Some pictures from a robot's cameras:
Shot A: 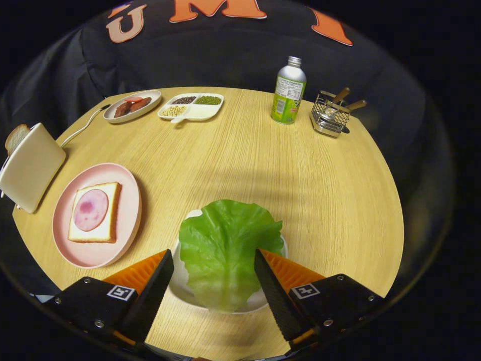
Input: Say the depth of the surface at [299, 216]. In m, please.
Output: 0.226
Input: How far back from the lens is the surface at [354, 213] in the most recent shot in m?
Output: 0.231
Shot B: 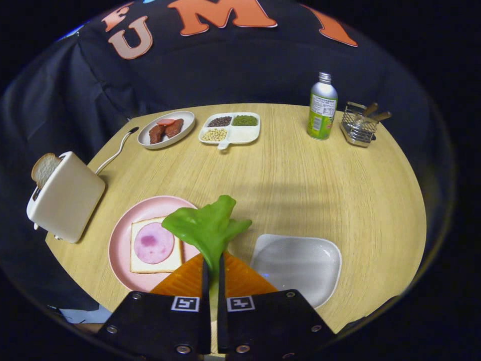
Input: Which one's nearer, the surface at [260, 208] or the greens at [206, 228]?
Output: greens at [206, 228]
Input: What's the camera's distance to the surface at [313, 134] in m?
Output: 0.365
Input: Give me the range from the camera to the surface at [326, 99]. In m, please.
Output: 0.266
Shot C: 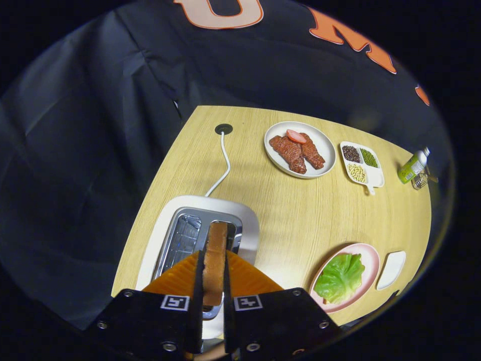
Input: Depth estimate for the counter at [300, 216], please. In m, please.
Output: 0.352
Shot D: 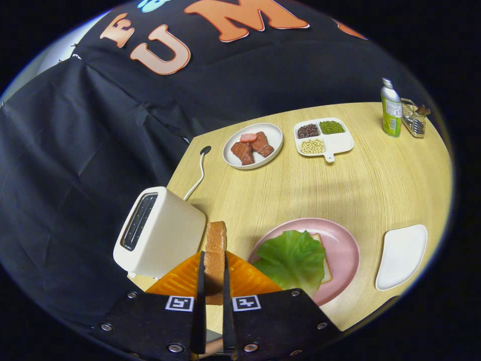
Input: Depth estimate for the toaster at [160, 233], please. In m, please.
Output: 0.273
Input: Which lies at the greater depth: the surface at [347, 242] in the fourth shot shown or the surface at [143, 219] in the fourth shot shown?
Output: surface at [143, 219] in the fourth shot shown
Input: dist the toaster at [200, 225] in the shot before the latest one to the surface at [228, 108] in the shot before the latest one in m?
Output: 0.551
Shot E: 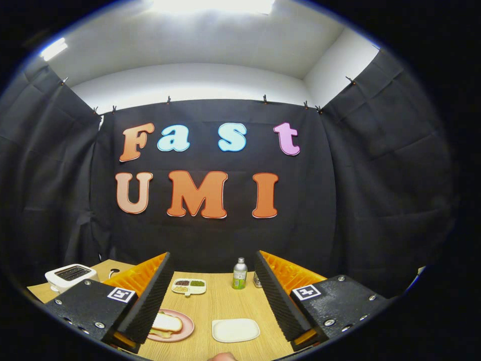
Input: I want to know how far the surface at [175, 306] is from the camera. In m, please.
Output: 0.409
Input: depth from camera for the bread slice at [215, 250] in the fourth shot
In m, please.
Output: 0.120
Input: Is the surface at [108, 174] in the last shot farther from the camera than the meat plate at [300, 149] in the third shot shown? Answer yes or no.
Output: Yes.
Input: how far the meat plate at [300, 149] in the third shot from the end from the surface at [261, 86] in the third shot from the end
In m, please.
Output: 0.400
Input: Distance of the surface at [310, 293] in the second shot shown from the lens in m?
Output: 0.164
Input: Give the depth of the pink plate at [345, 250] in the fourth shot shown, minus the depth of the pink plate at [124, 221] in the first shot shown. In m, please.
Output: 0.031
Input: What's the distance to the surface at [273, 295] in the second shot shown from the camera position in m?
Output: 0.066
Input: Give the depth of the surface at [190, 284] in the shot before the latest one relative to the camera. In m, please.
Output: 0.080
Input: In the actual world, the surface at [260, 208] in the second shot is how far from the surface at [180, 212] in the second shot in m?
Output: 0.153
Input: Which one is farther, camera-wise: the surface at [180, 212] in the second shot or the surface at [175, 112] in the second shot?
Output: surface at [175, 112] in the second shot
